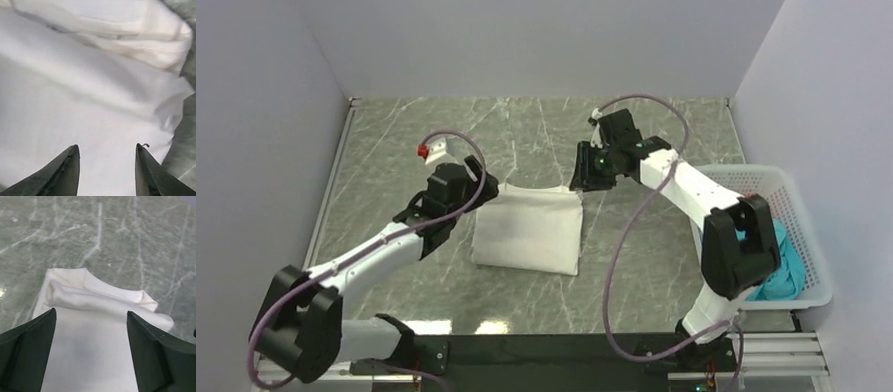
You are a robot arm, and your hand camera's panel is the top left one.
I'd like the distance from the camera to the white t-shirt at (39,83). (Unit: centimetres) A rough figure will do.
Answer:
It's 28 centimetres away.
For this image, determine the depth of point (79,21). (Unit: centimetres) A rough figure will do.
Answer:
It's roughly 25 centimetres from the lens.
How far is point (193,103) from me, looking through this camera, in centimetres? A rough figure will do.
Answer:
The depth is 22 centimetres.
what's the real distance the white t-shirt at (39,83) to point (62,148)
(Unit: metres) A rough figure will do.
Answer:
Roughly 0.07 metres in a straight line.
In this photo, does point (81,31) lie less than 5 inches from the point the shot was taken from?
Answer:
No
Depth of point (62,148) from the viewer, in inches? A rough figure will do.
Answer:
Roughly 11 inches from the viewpoint.
